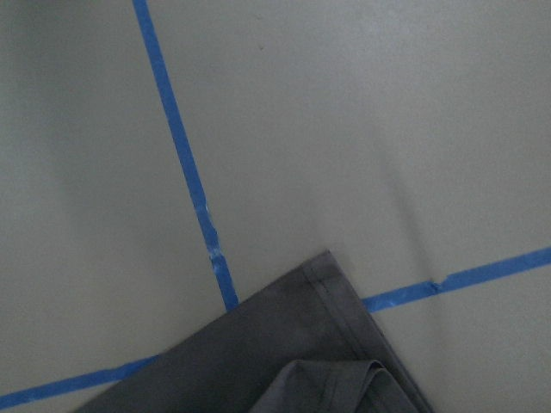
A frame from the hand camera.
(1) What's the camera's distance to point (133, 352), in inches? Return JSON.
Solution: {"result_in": 11.1}
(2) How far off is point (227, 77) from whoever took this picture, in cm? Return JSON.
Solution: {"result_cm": 27.9}
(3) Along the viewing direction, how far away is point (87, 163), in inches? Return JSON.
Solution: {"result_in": 11.6}
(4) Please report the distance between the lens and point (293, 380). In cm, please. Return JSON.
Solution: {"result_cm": 25.5}
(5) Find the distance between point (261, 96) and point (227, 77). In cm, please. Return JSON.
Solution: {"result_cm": 2.8}
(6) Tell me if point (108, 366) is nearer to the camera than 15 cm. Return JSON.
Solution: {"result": false}
